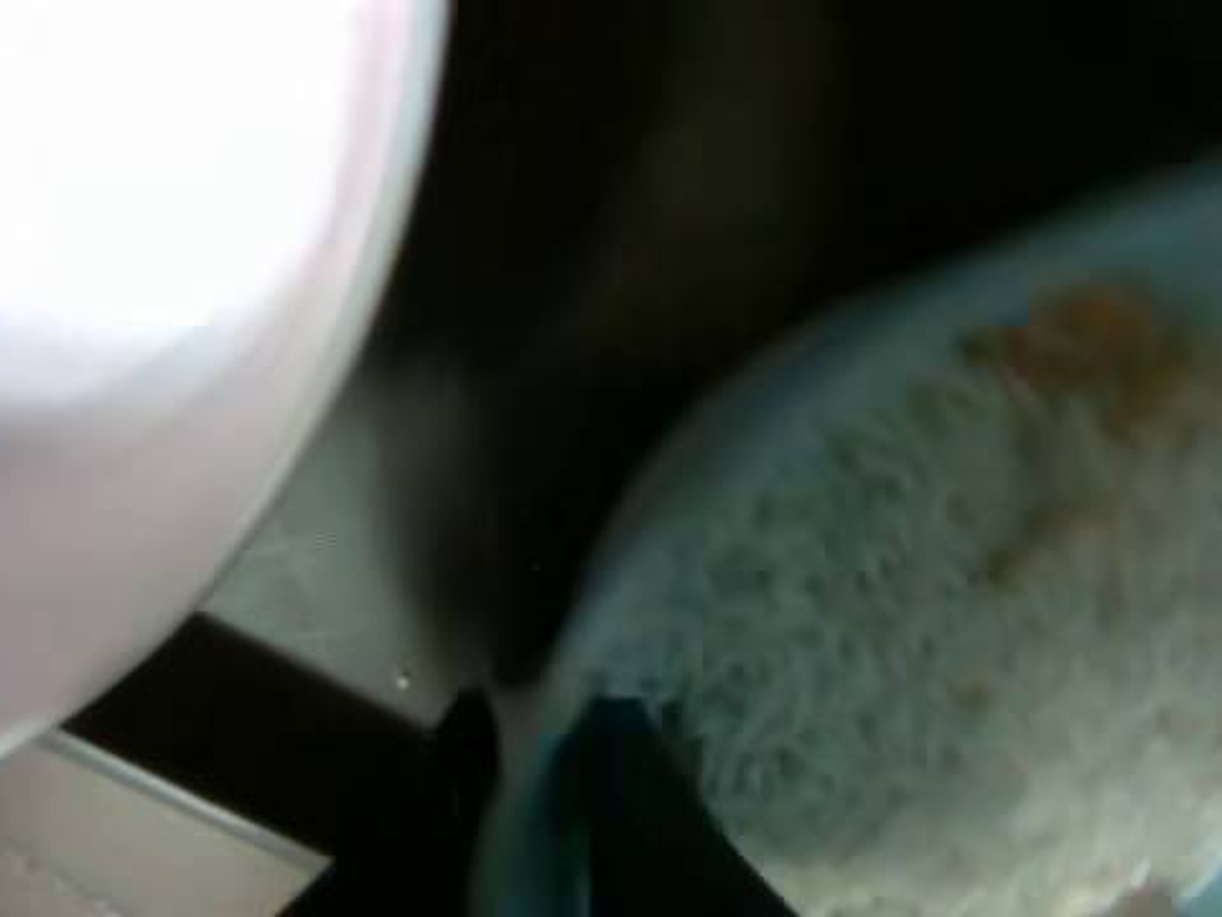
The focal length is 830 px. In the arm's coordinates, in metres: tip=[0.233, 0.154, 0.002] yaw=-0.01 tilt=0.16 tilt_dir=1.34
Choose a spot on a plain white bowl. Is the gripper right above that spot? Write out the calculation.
Plain white bowl: at (3, 332)
Where the gripper would land: (528, 710)
Offset right in the image ≈ -0.056 m
Offset up in the image ≈ 0.047 m
Image right, in the arm's axes = (cos(yaw), sin(yaw)) = (cos(-0.01), sin(-0.01)) = (1.000, -0.010)
Image up, in the arm's axes = (-sin(yaw), cos(yaw)) = (0.010, 1.000)
Move = offset right × image right + offset up × image up = -0.056 × (1.000, -0.010) + 0.047 × (0.010, 1.000) = (-0.056, 0.048) m
New position = tip + move = (0.233, 0.154) + (-0.056, 0.048) = (0.177, 0.202) m
Distance to move = √((-0.056)² + 0.048²) = 0.074 m
Lined up (within 0.02 m)? 0.074 ≥ 0.02, so no
